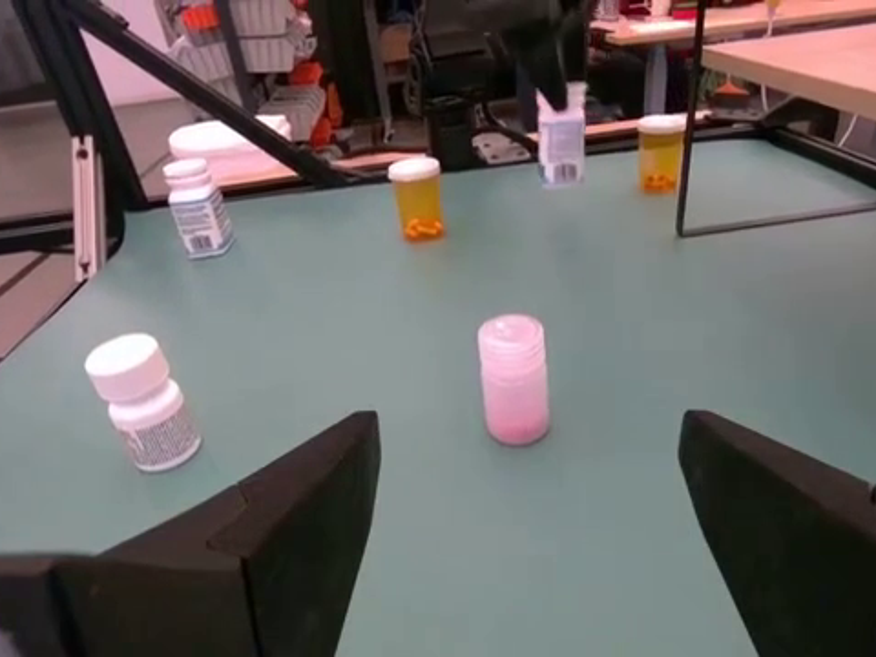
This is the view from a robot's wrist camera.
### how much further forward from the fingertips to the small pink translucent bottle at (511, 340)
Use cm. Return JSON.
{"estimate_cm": 16.3}

